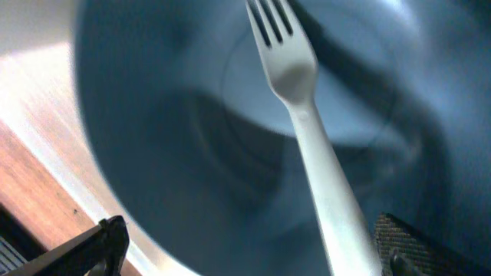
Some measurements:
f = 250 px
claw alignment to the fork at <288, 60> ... Right 2.1 centimeters, up 5.5 centimeters.
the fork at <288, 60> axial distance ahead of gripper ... 5.0 centimeters.
